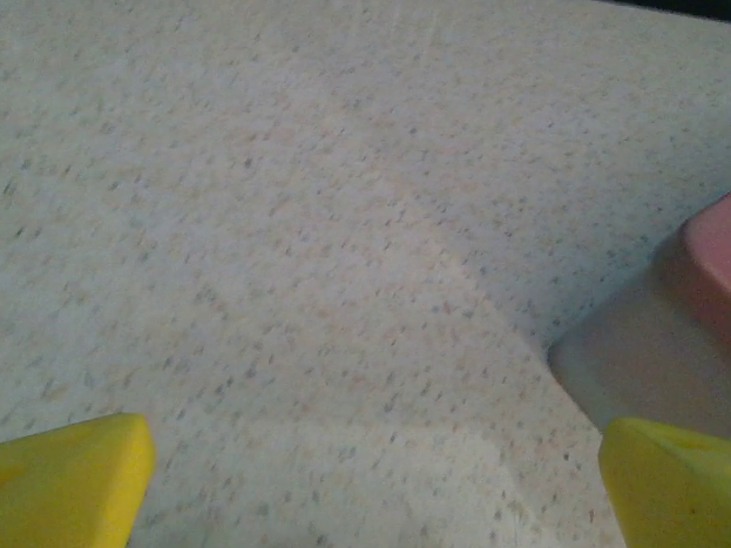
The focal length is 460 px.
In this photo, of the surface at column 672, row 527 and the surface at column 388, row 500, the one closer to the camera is the surface at column 672, row 527.
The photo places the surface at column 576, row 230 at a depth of 24 centimeters.
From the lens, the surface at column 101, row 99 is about 24 centimeters away.
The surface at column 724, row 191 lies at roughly 27 centimeters from the camera.
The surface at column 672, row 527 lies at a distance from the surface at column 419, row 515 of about 10 centimeters.
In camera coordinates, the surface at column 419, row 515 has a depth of 15 centimeters.
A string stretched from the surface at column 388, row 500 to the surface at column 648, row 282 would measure 11 centimeters.
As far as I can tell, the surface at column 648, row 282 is 14 centimeters from the camera.
